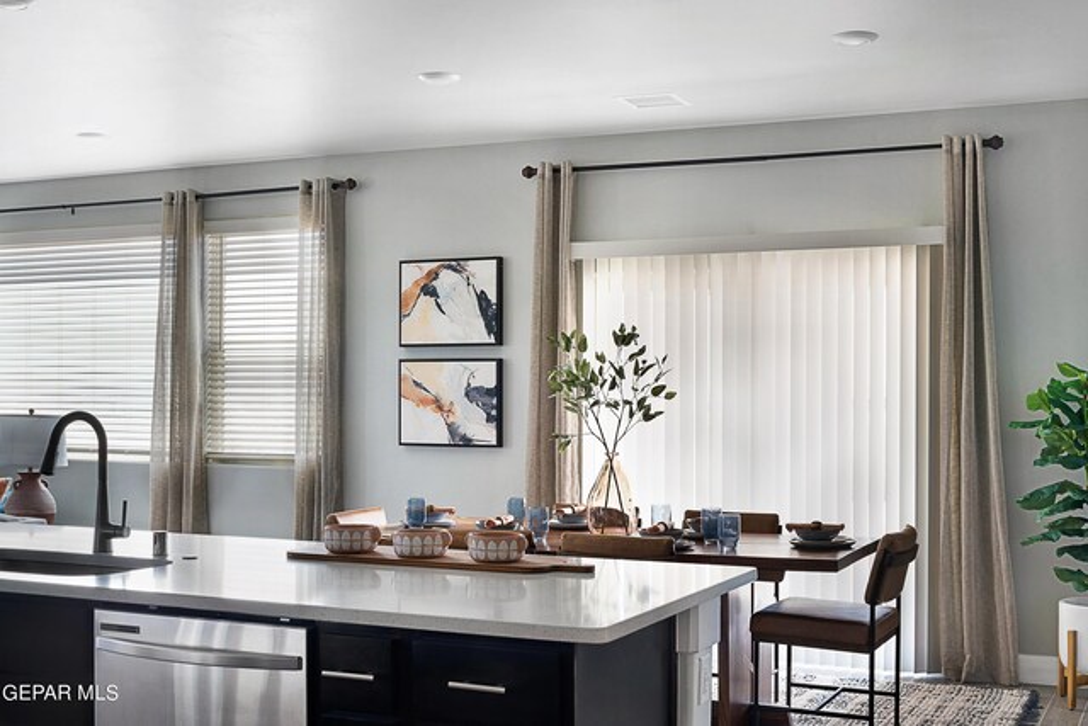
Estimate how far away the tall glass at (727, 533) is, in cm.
511.3
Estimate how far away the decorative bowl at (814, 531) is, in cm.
522.5
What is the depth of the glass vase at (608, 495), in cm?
550.0
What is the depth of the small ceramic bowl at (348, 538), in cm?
380.3
